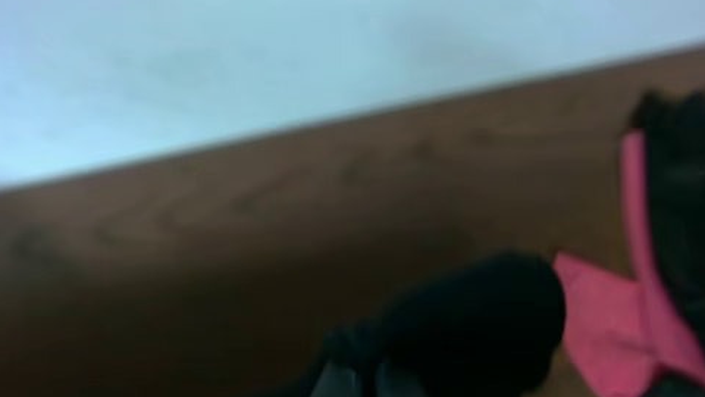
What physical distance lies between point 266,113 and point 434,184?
23.1 centimetres

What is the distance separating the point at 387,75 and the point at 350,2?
0.111 metres

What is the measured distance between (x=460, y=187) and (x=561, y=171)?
0.114 meters

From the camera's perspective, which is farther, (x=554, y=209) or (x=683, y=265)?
(x=554, y=209)

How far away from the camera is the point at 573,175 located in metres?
0.523

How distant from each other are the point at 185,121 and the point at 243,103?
0.080 metres

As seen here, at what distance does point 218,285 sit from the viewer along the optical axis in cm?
54.2

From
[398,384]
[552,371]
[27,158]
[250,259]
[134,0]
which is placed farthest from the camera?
[27,158]

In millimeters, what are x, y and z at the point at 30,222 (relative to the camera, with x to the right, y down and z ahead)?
(-430, 32, 643)

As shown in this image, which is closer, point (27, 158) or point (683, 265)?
point (683, 265)

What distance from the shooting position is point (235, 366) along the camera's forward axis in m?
0.492

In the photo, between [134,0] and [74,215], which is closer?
[134,0]

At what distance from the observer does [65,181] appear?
66.9cm

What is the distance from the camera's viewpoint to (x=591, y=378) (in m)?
0.409

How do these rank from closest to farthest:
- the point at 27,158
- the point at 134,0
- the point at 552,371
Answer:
the point at 552,371
the point at 134,0
the point at 27,158

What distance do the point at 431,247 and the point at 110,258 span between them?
0.390 metres

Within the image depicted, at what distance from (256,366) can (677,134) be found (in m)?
0.505

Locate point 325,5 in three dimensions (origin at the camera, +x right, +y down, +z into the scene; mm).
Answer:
(-27, -197, 487)

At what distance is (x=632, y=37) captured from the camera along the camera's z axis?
0.557 metres

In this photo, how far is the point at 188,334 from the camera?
1.706 ft

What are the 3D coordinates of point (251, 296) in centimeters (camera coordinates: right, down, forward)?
(-11.0, 10.8, 52.7)

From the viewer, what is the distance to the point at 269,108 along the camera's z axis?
601 mm

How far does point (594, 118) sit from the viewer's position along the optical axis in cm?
55.4
